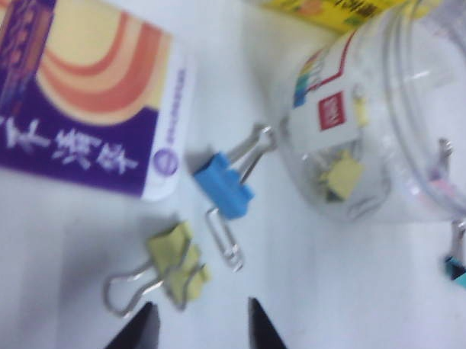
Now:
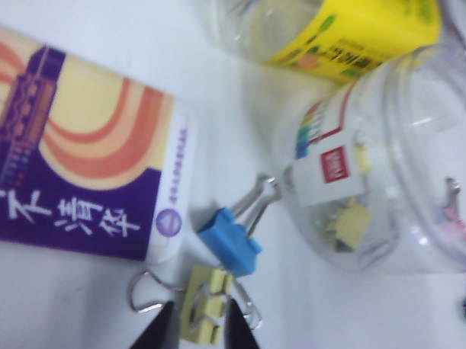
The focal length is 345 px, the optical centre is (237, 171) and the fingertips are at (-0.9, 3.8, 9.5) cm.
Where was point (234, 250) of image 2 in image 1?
[227, 194]
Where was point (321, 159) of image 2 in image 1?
[318, 106]
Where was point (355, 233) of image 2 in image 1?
[346, 184]
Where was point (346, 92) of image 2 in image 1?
[348, 38]
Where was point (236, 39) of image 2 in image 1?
out of view
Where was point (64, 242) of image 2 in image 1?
[62, 174]
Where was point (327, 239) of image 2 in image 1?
[319, 189]
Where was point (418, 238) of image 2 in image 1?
[411, 189]
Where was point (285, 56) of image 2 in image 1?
out of view
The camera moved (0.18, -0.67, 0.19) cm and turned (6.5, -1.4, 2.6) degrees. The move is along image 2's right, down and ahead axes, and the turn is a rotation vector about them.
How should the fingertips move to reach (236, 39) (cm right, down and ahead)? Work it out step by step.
Same point in image 1: out of view, so can't triangulate
Depth ≈ 17.1 cm
Right of the camera = (x - centre x) × depth / focal length = (236 - 237) × 17.1 / 345 = 0.0 cm
Down from the camera = (y - centre y) × depth / focal length = (39 - 171) × 17.1 / 345 = -6.5 cm
From the fingertips = (right, down, depth) - fingertips = (0.0, -6.5, 17.1) - (-0.9, 3.8, 9.5) = (0.9, -10.3, 7.6) cm
Between the fingers? no
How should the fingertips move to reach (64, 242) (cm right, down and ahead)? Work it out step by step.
Same point in image 1: (62, 174)
Lens distortion: small
With the camera's turn undone = (62, 174) rotated by (-6.5, 1.4, -2.6) degrees = (72, 221)
Shift in y = 221 - 242 = -21 px
Pixels from centre = 221 - 171 = 50 px
Depth = (focal length × move down - pixels from centre × move ahead) / shift = (345 × (-0.67) - 50 × 0.19) / (-21) = (-231.15 - 9.5) / (-21) = -240.65 / (-21) = 11.5 cm
Right of the camera = (x - centre x) × depth / focal length = (64 - 237) × 11.5 / 345 = -5.8 cm
Down from the camera = (y - centre y) × depth / focal length = (242 - 171) × 11.5 / 345 = 2.4 cm
From the fingertips = (right, down, depth) - fingertips = (-5.8, 2.4, 11.5) - (-0.9, 3.8, 9.5) = (-4.9, -1.4, 2.0) cm
Between the fingers? no
